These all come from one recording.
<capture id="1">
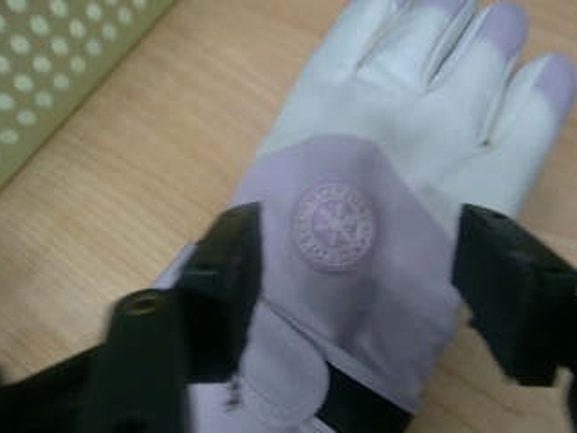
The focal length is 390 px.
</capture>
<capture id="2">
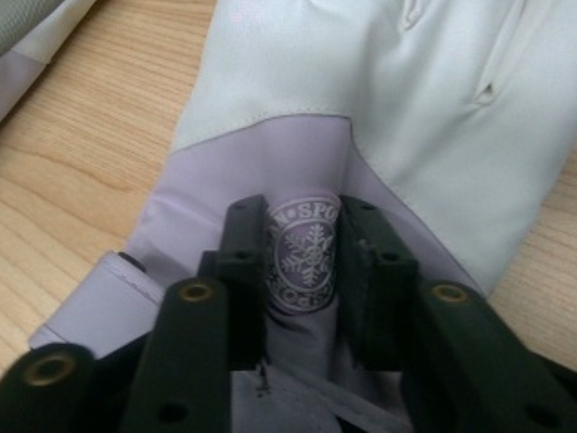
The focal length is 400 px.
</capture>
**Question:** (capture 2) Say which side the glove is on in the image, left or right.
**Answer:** Right.

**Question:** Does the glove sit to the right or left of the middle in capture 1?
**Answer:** Right.

